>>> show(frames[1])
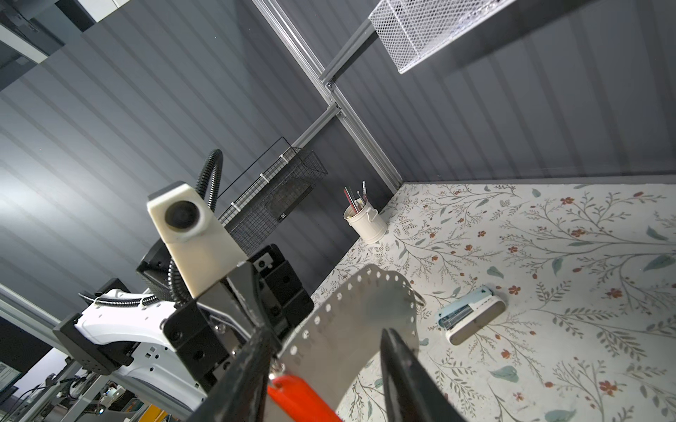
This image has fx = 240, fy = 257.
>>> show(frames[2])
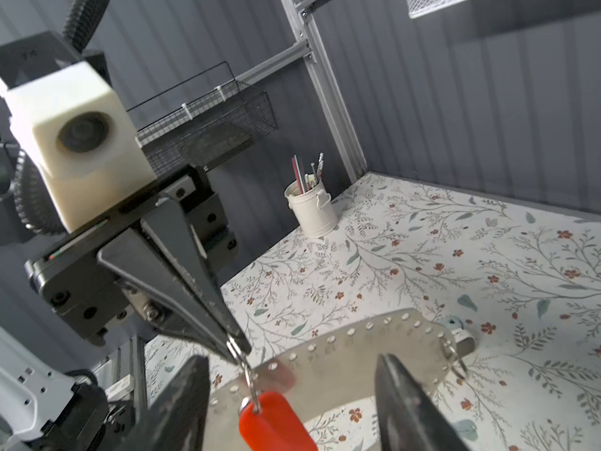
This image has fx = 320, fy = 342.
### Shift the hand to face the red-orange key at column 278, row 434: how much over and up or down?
0.005 metres left, then 0.054 metres down

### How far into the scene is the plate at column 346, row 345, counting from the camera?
0.142 metres

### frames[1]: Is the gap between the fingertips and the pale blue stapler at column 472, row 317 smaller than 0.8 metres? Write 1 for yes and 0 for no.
1

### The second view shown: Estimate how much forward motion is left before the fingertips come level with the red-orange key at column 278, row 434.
0.012 metres

